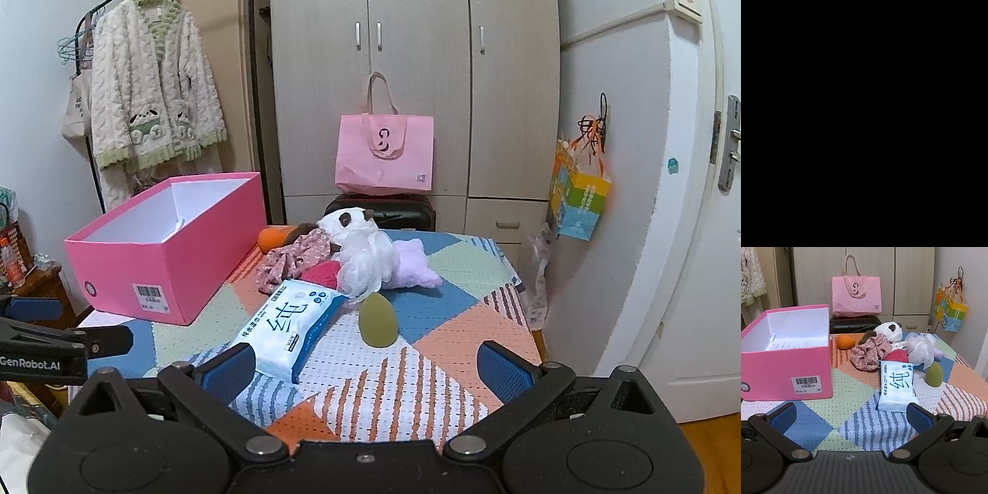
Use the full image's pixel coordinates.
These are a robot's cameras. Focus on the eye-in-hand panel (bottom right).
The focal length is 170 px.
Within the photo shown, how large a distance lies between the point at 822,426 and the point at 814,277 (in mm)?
1063

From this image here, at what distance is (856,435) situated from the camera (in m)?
0.262

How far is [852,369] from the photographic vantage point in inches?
16.47

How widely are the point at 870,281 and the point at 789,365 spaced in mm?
974

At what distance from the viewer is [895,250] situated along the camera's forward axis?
1.002 meters

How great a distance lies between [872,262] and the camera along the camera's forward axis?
102.9 cm

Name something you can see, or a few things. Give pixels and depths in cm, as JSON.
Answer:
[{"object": "wipes pack", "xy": [897, 387], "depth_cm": 32.0}]

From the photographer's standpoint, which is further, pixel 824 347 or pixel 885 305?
pixel 885 305

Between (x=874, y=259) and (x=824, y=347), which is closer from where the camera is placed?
(x=824, y=347)

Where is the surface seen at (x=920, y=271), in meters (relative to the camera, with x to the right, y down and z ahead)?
(0.453, -0.753, 1.121)

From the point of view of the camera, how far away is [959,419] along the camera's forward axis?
28.2 centimetres

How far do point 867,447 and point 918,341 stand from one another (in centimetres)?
25.1

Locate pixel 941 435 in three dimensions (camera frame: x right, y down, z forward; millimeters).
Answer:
(41, 34, 79)

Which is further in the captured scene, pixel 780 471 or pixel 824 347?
pixel 824 347

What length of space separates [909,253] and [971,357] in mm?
851

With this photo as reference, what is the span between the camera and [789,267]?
3.558 ft

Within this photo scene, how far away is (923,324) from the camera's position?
137.8cm

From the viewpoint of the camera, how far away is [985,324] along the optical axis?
748mm
